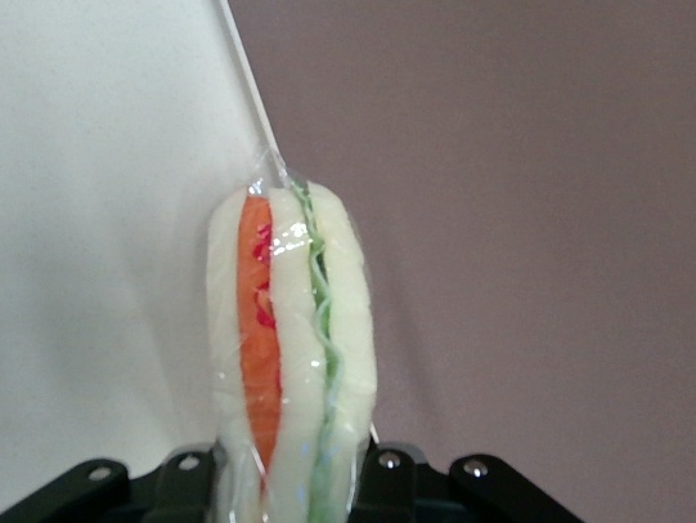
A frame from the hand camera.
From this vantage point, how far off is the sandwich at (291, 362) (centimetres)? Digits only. 12.4
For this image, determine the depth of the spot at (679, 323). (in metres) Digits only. 0.278
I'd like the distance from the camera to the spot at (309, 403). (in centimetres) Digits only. 12.0
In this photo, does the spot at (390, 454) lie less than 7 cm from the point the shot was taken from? nope
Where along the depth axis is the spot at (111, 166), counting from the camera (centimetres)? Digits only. 20.8
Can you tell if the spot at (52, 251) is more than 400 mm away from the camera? nope
